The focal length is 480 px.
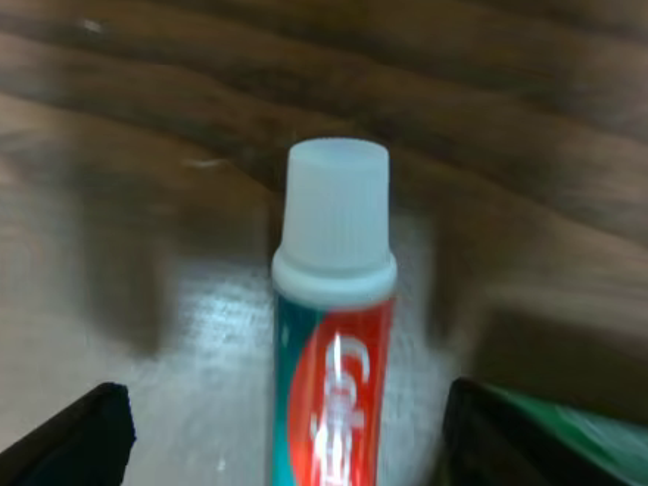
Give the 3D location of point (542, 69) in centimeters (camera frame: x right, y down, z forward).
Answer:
(3.8, -3.0, 8.7)

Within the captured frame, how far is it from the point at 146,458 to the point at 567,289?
0.11 meters

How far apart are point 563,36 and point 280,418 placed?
8.5 centimetres

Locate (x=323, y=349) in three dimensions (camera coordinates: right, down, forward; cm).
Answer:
(0.0, 1.8, 8.2)

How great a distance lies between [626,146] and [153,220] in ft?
0.30

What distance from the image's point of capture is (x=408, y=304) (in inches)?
4.10

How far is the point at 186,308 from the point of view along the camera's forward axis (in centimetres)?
10.1

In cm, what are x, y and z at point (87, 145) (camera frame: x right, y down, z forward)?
(-4.5, -1.8, 8.6)

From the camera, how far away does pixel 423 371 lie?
0.11 m

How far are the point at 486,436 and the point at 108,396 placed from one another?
6.4cm

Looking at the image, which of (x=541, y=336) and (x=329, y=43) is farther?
(x=541, y=336)

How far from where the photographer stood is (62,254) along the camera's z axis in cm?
9.4

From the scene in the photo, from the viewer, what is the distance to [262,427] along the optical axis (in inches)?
4.56

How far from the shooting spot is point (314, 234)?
79 mm

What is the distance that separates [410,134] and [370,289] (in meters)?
0.03

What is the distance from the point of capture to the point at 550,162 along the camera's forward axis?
0.09 m

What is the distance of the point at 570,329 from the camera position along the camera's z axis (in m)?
0.11

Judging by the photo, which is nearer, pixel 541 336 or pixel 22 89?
pixel 22 89

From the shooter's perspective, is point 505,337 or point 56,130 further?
point 505,337

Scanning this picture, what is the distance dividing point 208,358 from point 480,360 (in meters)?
0.06

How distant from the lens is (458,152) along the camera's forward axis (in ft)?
0.30
